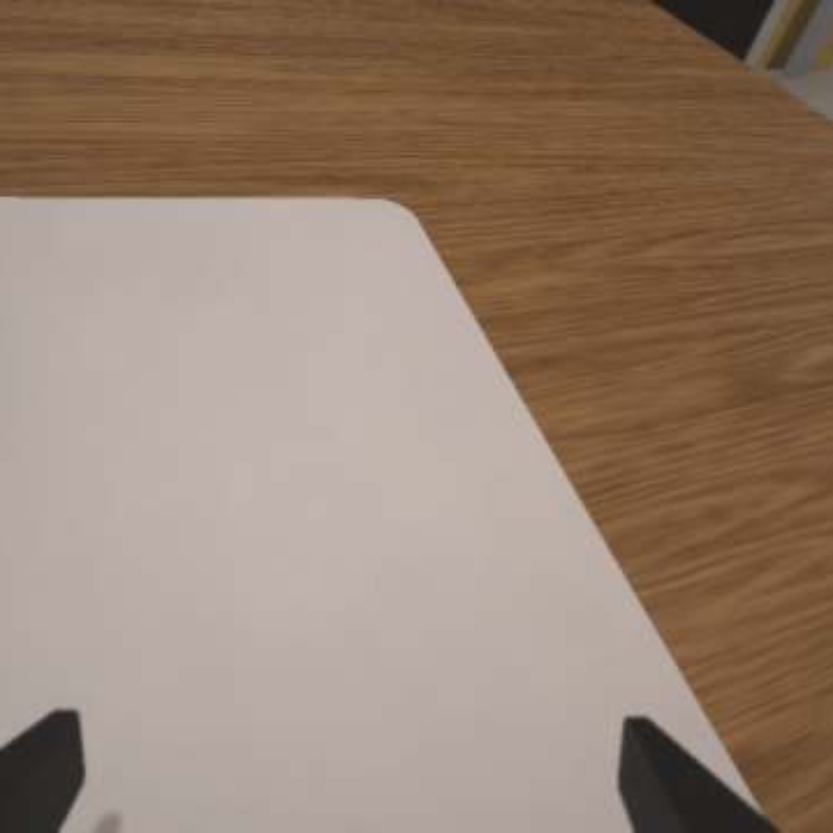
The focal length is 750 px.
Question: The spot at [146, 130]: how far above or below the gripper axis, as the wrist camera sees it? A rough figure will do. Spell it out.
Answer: four inches up

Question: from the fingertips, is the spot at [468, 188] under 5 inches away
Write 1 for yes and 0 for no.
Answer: 0

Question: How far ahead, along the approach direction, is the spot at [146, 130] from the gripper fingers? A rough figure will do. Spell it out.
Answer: eight inches

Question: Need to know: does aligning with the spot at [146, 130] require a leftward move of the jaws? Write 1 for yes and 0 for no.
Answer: 1

